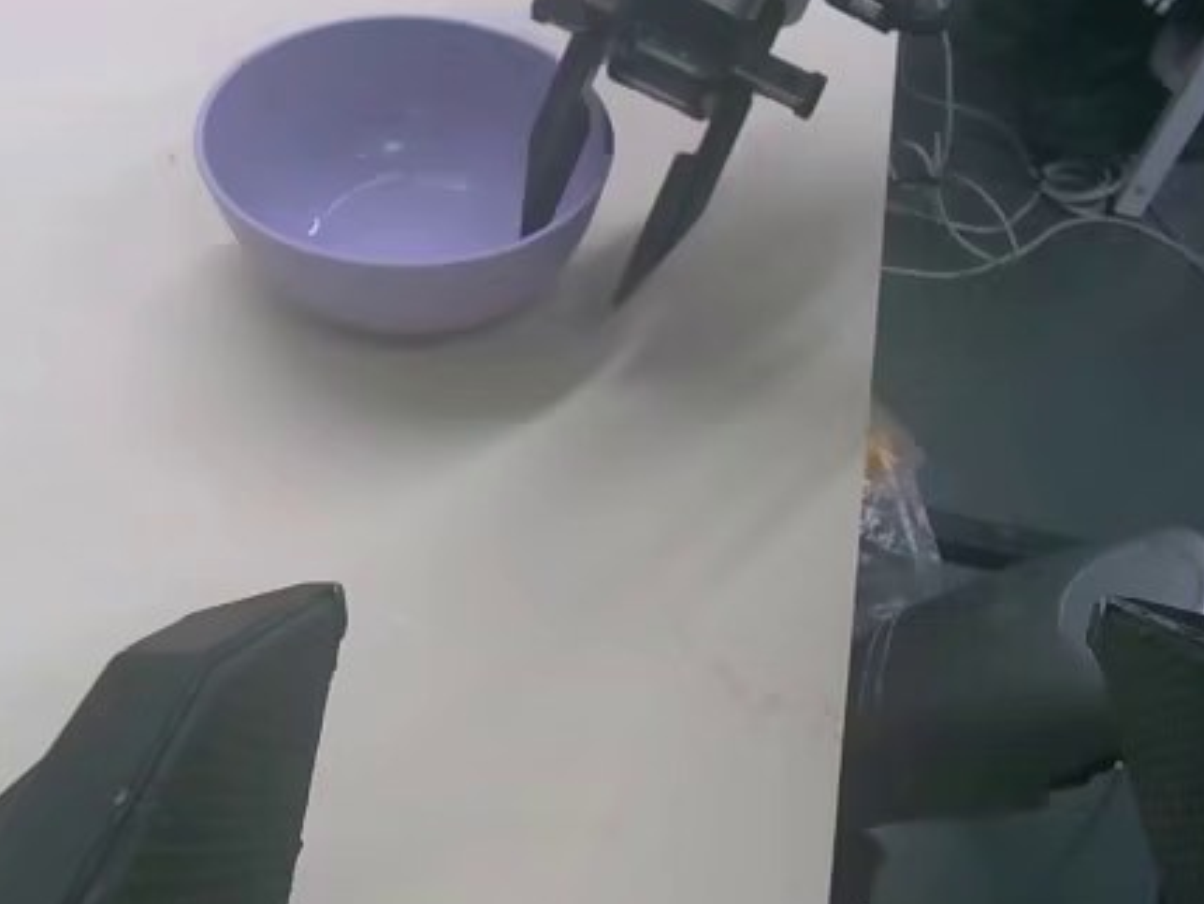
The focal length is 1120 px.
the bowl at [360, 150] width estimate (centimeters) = 12.0
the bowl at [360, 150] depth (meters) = 0.380
